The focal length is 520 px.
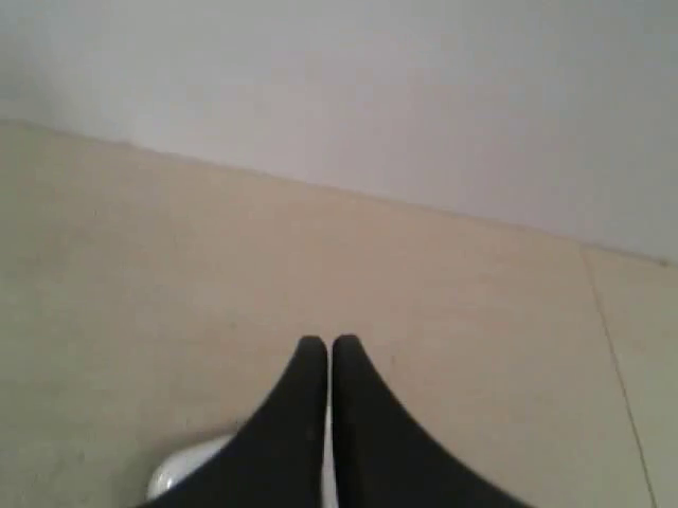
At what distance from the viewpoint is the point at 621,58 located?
473mm

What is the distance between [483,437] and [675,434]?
21.4 centimetres

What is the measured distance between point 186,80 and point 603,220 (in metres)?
0.505

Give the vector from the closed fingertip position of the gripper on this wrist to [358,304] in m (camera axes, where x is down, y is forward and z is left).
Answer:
(0.047, 0.444, -0.023)

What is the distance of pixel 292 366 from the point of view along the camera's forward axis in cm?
9.9

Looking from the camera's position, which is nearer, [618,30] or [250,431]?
[250,431]

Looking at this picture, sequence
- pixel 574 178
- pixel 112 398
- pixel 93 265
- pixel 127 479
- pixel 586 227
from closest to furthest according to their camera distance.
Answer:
pixel 127 479, pixel 112 398, pixel 93 265, pixel 574 178, pixel 586 227

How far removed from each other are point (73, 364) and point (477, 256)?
45.5 centimetres

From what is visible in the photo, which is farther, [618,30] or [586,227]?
[586,227]

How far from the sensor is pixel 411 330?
55.5 centimetres

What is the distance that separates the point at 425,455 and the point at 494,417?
48.1 cm

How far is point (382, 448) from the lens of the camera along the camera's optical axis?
73 millimetres

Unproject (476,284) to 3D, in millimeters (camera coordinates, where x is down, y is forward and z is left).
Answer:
(62, 619, -164)

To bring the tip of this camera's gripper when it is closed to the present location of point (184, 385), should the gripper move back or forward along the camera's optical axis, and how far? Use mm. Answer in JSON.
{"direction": "forward", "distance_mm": 346}

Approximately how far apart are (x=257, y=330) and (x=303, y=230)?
0.492ft

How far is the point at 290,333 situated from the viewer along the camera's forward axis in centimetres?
52.3

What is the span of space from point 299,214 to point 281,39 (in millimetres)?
217

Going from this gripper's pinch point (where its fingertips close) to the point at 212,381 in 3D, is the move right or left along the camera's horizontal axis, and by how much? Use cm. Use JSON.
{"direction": "left", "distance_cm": 11.2}

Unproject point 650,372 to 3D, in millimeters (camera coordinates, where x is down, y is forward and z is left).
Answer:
(156, 584, -347)

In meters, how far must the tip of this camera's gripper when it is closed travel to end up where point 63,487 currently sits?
0.379

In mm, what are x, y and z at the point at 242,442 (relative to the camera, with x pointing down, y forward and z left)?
(30, 74, 13)

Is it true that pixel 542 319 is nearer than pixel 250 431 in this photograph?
No

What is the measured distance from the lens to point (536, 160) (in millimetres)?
573

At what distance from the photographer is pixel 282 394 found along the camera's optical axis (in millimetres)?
88

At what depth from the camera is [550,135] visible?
547 mm

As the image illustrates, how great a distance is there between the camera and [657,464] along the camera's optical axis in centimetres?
51.0

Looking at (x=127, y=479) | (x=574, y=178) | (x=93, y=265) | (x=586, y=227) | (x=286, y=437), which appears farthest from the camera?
(x=586, y=227)
